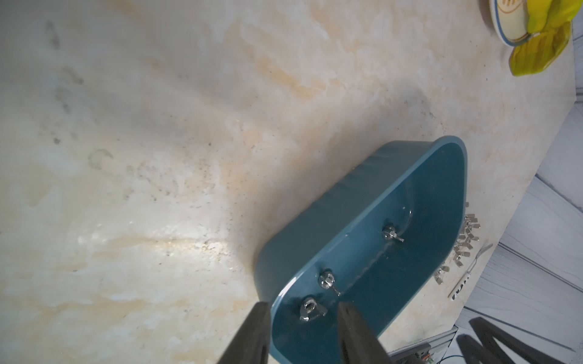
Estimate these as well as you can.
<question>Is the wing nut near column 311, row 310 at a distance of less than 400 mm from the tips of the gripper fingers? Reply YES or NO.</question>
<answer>YES</answer>
